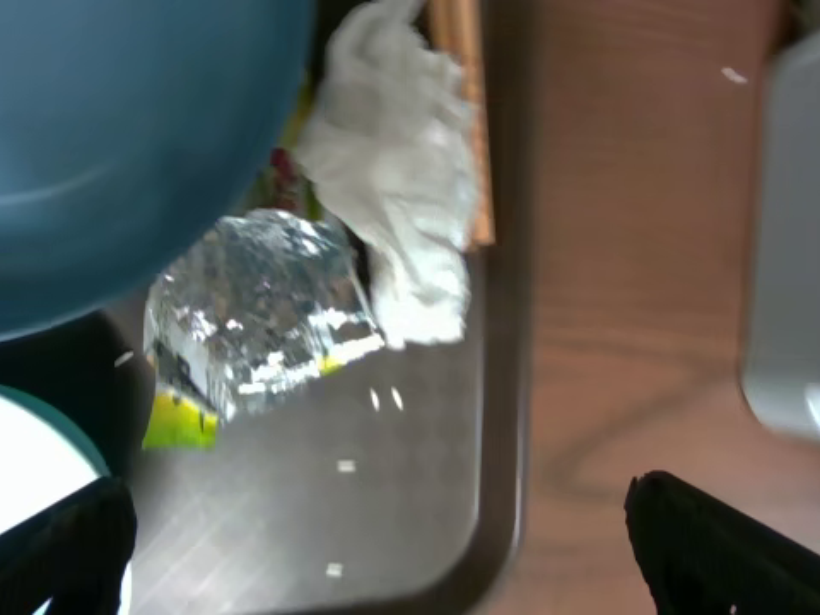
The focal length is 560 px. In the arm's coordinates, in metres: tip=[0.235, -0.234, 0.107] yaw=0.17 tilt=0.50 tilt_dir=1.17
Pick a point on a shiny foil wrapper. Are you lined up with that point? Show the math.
Shiny foil wrapper: at (260, 322)
Going straight down, the gripper lands at: (291, 388)
Error right in the picture ≈ -0.013 m
Error up in the picture ≈ 0.026 m
Picture right, in the arm's axes = (cos(yaw), sin(yaw)) = (cos(0.17), sin(0.17)) = (0.986, 0.169)
Picture up, in the arm's axes = (-sin(yaw), cos(yaw)) = (-0.169, 0.986)
Move = error right * picture right + error up * picture up = -0.013 * (0.986, 0.169) + 0.026 * (-0.169, 0.986) = (-0.017, 0.023) m
Goal = tip + move = (0.235, -0.234) + (-0.017, 0.023) = (0.218, -0.211) m
Length of the move = sqrt((-0.017)^2 + 0.023^2) = 0.029 m
Lined up (within 0.02 m)? 0.029 >= 0.02, so no
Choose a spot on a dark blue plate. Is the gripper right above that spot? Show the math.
Dark blue plate: at (58, 127)
Going straight down, the gripper lands at: (291, 388)
Error right in the picture ≈ -0.077 m
Error up in the picture ≈ 0.089 m
Picture right, in the arm's axes = (cos(yaw), sin(yaw)) = (cos(0.17), sin(0.17)) = (0.986, 0.169)
Picture up, in the arm's axes = (-sin(yaw), cos(yaw)) = (-0.169, 0.986)
Move = error right * picture right + error up * picture up = -0.077 * (0.986, 0.169) + 0.089 * (-0.169, 0.986) = (-0.091, 0.075) m
Goal = tip + move = (0.235, -0.234) + (-0.091, 0.075) = (0.144, -0.159) m
Length of the move = sqrt((-0.091)^2 + 0.075^2) = 0.118 m
Lined up (within 0.02 m)? 0.118 >= 0.02, so no
